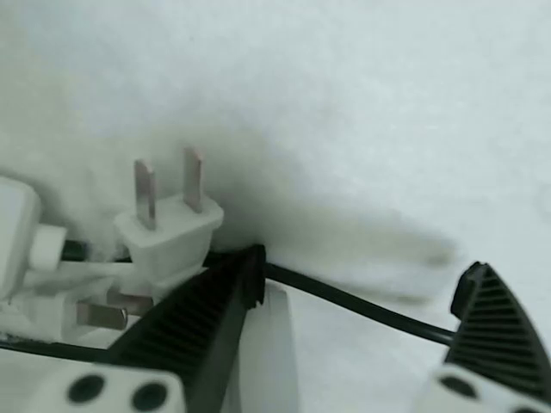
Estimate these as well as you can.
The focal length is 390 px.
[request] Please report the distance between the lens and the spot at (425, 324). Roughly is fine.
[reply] 15 cm
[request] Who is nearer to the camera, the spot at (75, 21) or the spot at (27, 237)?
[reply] The spot at (75, 21)
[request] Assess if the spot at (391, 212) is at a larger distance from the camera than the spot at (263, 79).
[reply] Yes
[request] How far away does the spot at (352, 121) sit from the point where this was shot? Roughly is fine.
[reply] 9 cm
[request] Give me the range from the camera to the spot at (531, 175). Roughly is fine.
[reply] 11 cm
